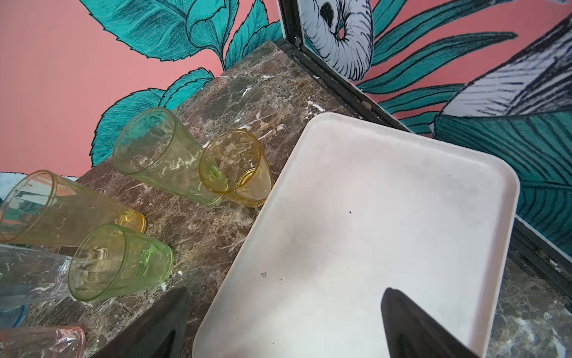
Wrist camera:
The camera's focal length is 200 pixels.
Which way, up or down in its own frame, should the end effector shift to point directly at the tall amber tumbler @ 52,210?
down
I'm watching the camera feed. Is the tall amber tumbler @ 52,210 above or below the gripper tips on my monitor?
above
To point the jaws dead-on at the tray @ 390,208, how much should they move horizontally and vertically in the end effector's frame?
right by 143 mm, then down by 57 mm
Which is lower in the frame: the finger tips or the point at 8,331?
the point at 8,331
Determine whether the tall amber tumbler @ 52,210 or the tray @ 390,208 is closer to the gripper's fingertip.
tray
